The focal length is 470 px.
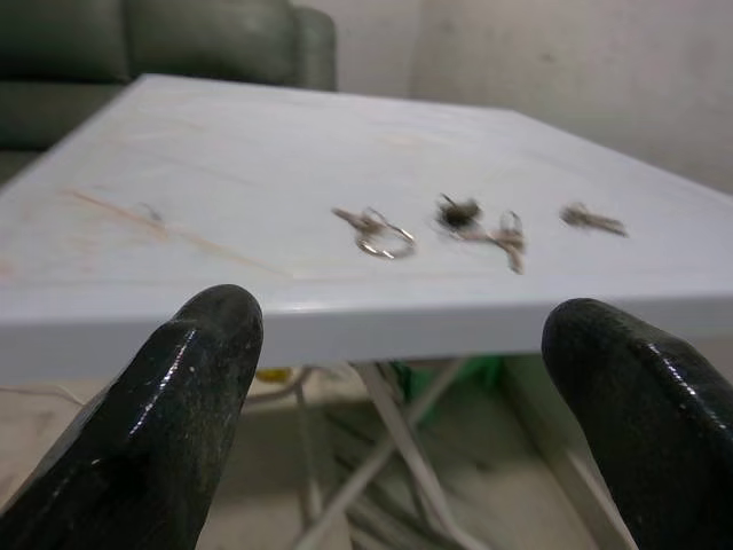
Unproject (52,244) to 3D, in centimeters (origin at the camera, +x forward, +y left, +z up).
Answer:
(30.5, 21.0, 2.0)

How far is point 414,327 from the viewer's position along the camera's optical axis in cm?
28.6

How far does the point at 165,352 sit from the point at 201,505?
0.084ft

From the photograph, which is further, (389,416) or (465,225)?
(389,416)

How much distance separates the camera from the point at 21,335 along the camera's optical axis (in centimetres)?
23.3

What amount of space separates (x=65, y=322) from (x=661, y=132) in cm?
97.8

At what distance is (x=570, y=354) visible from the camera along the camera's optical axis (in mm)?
93

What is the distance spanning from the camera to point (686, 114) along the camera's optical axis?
834mm

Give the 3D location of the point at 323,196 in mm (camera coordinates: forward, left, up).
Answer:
(436, 45, 73)

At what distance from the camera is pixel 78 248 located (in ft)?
1.005

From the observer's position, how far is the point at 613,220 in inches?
18.15

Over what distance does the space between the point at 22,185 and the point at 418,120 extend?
1.996 feet

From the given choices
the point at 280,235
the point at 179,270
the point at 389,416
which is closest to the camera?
the point at 179,270

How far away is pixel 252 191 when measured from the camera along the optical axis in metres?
0.430

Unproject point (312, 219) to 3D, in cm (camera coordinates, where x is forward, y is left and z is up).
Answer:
(39.0, 5.0, 4.6)

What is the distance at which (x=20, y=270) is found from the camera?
0.272 meters

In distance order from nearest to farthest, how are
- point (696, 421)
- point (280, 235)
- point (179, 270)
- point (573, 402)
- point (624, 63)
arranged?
point (696, 421) < point (573, 402) < point (179, 270) < point (280, 235) < point (624, 63)

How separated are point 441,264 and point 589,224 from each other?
0.195 meters

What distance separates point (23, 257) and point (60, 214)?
69 mm

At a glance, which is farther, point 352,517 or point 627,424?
point 352,517

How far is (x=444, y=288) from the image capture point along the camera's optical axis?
12.41 inches

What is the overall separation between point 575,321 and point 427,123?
30.47 inches

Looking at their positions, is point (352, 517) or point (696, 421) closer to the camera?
point (696, 421)
